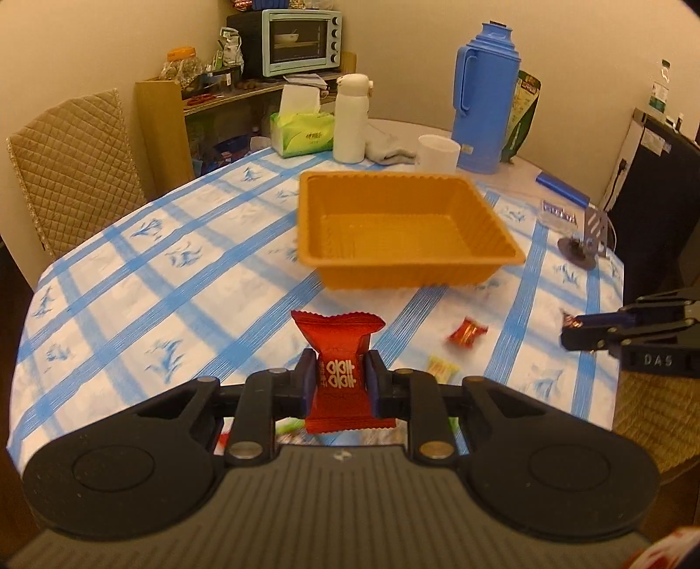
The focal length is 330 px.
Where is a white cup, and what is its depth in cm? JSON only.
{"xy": [438, 151], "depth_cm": 54.3}
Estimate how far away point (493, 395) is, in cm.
8.3
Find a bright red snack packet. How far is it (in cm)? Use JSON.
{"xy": [338, 350], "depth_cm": 14.4}
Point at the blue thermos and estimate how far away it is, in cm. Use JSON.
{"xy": [484, 96], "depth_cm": 57.4}
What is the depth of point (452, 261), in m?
0.345
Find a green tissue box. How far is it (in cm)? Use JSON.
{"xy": [302, 136], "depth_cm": 64.9}
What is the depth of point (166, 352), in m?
0.314
